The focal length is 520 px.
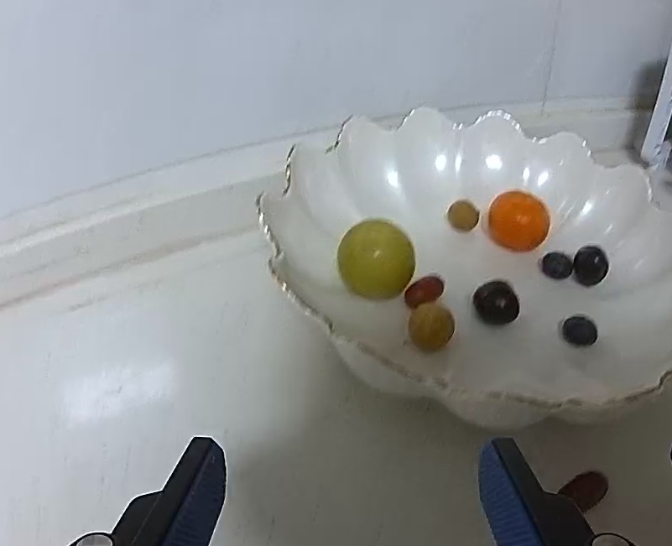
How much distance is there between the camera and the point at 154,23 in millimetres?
283

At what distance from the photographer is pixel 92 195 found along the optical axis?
0.34m

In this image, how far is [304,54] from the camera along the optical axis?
339mm

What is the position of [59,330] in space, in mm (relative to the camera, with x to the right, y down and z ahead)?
(-188, 36, 313)

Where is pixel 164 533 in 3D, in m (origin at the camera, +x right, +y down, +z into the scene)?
(-0.030, 0.044, 0.076)

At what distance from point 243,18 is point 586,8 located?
0.32m

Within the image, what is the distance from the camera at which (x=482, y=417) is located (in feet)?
0.69

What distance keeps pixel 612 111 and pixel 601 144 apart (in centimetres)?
4.0

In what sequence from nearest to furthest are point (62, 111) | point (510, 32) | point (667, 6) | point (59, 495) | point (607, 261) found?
point (59, 495), point (62, 111), point (607, 261), point (510, 32), point (667, 6)

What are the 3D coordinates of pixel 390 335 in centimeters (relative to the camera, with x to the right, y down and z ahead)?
(3.1, 3.6, 29.1)

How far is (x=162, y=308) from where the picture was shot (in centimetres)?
32.8

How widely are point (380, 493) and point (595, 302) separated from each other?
0.627 ft

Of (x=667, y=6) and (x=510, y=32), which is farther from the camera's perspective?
(x=667, y=6)

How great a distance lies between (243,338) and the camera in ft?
1.01

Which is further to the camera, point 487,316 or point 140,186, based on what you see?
point 140,186

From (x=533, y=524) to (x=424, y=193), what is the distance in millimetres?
327

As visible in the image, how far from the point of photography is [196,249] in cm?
37.5

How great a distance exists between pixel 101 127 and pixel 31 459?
21.2 centimetres

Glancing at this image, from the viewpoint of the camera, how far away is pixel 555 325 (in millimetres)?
298

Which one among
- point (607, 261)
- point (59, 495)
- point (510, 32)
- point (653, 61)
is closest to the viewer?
point (59, 495)

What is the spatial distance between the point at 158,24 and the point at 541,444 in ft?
1.09

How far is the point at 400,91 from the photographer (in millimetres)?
387

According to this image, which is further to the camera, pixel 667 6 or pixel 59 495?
pixel 667 6
